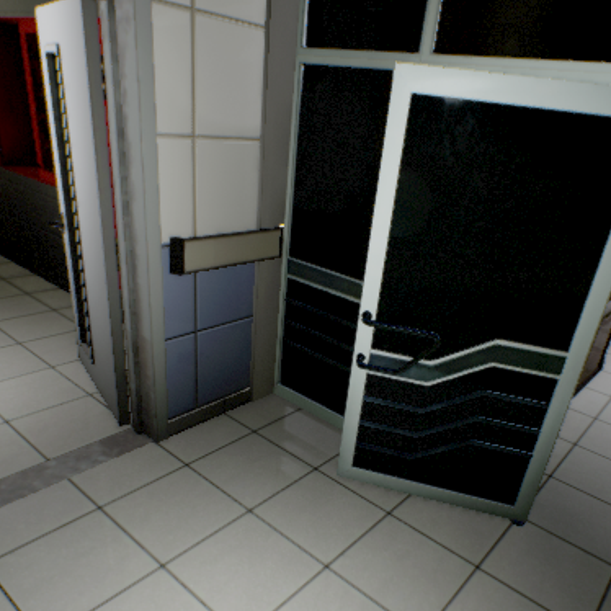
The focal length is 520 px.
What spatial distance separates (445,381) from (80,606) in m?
1.82

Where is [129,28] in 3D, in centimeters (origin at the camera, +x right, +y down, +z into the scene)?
(-69, -108, 232)

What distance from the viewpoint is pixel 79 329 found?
356 cm

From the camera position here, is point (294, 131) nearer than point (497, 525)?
No

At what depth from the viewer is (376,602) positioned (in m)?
2.01

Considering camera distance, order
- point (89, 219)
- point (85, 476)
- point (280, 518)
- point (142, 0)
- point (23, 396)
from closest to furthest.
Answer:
point (142, 0) < point (280, 518) < point (85, 476) < point (89, 219) < point (23, 396)

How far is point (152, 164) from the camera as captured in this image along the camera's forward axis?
250cm

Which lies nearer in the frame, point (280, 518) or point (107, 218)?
point (280, 518)

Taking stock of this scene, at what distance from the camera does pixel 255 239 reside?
121 inches

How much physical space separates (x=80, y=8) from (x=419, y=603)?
2.84 m

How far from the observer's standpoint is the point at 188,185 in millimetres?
2710

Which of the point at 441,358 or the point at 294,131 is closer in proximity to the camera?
the point at 441,358

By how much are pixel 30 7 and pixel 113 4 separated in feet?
8.61

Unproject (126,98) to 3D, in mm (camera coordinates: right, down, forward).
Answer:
(-755, -854, 2436)

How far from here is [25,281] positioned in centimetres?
528

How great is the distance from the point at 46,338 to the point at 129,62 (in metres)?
2.51

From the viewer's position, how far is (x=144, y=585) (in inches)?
79.6

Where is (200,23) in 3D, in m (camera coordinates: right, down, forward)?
(-0.45, -1.21, 2.54)

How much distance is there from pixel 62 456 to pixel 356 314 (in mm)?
1781

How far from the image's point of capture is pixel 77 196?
302 centimetres

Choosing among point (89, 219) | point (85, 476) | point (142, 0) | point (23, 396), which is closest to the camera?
point (142, 0)

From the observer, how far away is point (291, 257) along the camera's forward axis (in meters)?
3.30

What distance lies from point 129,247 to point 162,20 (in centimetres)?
97
